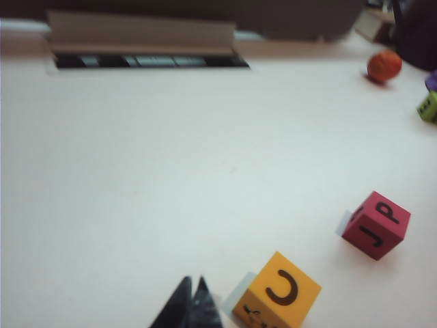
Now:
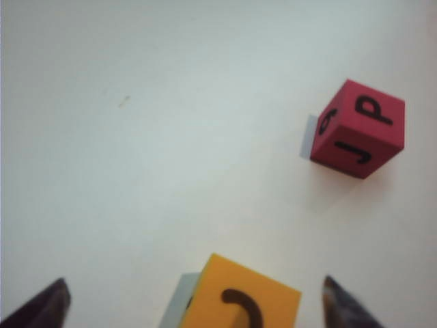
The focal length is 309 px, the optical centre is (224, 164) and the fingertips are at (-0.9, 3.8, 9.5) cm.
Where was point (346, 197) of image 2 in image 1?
[363, 267]
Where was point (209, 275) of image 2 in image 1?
[272, 261]
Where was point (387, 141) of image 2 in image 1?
[393, 232]
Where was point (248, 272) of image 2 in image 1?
[294, 267]
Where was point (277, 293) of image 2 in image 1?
[308, 282]
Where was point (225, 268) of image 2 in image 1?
[282, 260]
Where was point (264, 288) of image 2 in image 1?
[302, 277]
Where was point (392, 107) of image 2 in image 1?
[400, 214]
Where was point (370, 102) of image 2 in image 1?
[386, 207]
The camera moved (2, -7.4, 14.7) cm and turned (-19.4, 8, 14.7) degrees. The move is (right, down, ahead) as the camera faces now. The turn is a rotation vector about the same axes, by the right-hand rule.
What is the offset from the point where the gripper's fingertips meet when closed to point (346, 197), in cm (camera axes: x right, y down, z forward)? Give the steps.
Same point in image 1: (363, 267)
Lens distortion: small
With the camera's turn undone = (363, 267) rotated by (19.4, -8, -14.7) degrees = (317, 128)
Disparity in y = 128 - 197 = -69 px
Pixels from centre = 128 - 164 = -36 px
Depth = (focal length * move down - pixels from centre * move ahead) / disparity = (309 * (-7.4) - (-36) * 14.7) / (-69) = (-2286.6 - (-529.2)) / (-69) = -1757.4 / (-69) = 25.5 cm
Right of the camera = (x - centre x) * depth / focal length = (346 - 224) * 25.5 / 309 = 10.1 cm
Down from the camera = (y - centre y) * depth / focal length = (197 - 164) * 25.5 / 309 = 2.7 cm
From the fingertips = (right, down, depth) - fingertips = (10.1, 2.7, 25.5) - (-0.9, 3.8, 9.5) = (11.0, -1.1, 16.0) cm
Would the fingertips close on that exact spot? no
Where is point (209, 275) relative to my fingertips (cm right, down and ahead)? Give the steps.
Same point in image 1: (272, 261)
Lens distortion: small
With the camera's turn undone = (272, 261) rotated by (19.4, -8, -14.7) degrees = (236, 145)
Disparity in y = 145 - 275 = -130 px
Pixels from centre = 145 - 164 = -19 px
Depth = (focal length * move down - pixels from centre * move ahead) / disparity = (309 * (-7.4) - (-19) * 14.7) / (-130) = (-2286.6 - (-279.3)) / (-130) = -2007.3 / (-130) = 15.4 cm
Right of the camera = (x - centre x) * depth / focal length = (209 - 224) * 15.4 / 309 = -0.7 cm
Down from the camera = (y - centre y) * depth / focal length = (275 - 164) * 15.4 / 309 = 5.5 cm
From the fingertips = (right, down, depth) - fingertips = (-0.7, 5.5, 15.4) - (-0.9, 3.8, 9.5) = (0.2, 1.7, 5.9) cm
Would the fingertips close on that exact spot? no
